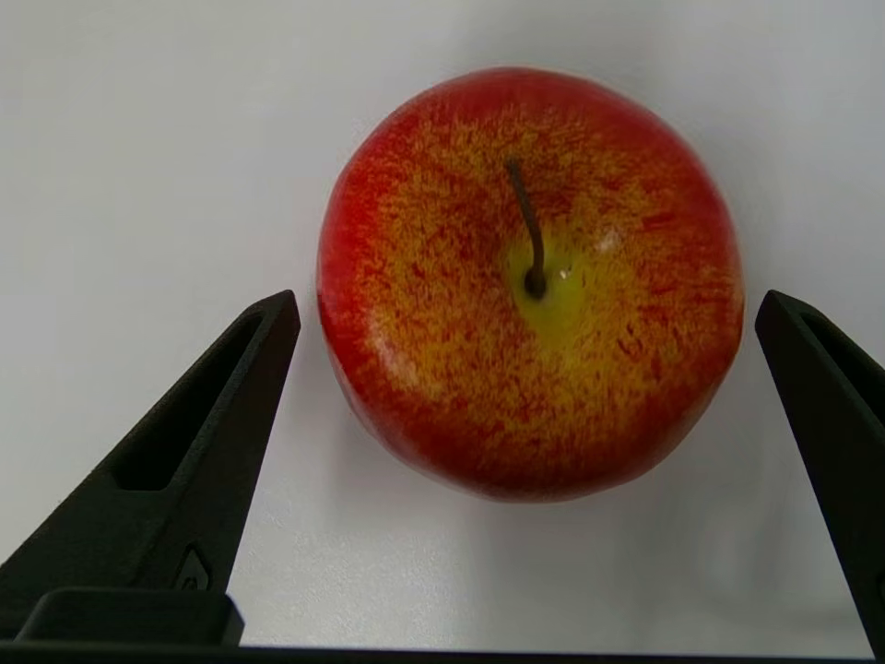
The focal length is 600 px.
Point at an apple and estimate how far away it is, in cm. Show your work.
Location: (532, 287)
Edges: (432, 475), (621, 97)
Apparent size = sqrt((621 - 432)**2 + (475 - 97)**2) = 423 px
Physical size ~ 8.1 cm
Distance from the camera = focal length * physical size / apparent size = 600 * 8.1 / 423 = 11.5 cm
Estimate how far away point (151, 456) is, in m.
0.087
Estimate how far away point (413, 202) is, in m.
0.106
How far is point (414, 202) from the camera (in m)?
0.106
